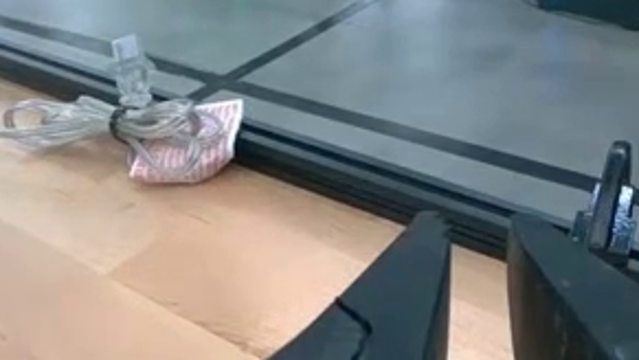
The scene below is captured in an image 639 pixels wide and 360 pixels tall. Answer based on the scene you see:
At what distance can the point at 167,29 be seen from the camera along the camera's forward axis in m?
2.57

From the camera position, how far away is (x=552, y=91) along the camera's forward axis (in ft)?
6.44

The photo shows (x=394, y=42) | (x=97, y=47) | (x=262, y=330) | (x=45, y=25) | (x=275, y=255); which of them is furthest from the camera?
(x=45, y=25)

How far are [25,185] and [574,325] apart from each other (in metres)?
0.41

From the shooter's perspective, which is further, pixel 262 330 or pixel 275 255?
pixel 275 255

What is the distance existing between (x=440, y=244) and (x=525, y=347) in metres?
0.02

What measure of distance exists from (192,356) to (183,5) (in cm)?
261.6

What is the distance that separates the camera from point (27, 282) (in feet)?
1.18

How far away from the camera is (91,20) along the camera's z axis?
8.857 feet

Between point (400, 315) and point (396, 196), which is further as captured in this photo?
point (396, 196)

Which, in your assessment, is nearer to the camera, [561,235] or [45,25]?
[561,235]

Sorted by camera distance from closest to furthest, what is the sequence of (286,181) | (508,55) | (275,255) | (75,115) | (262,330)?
(262,330) → (275,255) → (286,181) → (75,115) → (508,55)

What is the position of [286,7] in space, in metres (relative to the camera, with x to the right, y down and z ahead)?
(-0.116, -0.642, 2.671)

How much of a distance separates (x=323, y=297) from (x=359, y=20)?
2278mm

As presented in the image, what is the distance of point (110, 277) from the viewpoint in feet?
1.16

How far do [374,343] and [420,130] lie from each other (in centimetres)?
181.7

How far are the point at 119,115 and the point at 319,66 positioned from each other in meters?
1.84

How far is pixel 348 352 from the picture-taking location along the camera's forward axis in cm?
6.6

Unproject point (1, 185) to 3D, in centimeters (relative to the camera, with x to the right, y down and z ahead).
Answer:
(-18.0, 0.2, 43.3)

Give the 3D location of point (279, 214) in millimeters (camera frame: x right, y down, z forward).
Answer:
(-19, 17, 381)

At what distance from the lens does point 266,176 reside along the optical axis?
40.9 centimetres

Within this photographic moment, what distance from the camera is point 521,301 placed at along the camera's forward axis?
9.3 cm

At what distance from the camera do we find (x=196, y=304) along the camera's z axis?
1.088 feet
